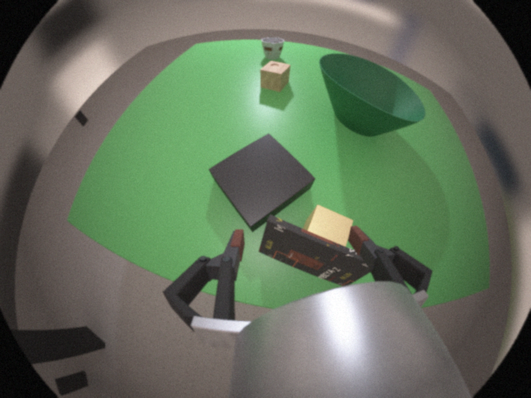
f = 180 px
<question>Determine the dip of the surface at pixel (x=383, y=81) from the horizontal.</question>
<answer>64 degrees.</answer>
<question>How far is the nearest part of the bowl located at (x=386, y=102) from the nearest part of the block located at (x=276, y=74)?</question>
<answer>3.6 inches.</answer>
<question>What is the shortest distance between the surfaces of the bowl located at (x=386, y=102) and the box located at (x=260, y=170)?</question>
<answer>5.2 inches.</answer>
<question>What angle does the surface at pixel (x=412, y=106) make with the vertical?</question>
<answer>25 degrees.</answer>
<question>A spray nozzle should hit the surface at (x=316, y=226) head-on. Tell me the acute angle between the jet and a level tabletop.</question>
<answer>90 degrees.</answer>
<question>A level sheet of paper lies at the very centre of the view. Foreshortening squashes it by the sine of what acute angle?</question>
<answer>67 degrees.</answer>
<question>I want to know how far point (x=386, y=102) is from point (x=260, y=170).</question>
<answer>14.2 inches.</answer>
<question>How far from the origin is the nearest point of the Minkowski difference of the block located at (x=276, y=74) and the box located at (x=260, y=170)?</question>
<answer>6.9 inches.</answer>
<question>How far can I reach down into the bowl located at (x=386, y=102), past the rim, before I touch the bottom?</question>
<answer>4.1 inches.</answer>
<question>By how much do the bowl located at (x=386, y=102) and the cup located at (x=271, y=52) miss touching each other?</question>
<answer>8.3 inches.</answer>
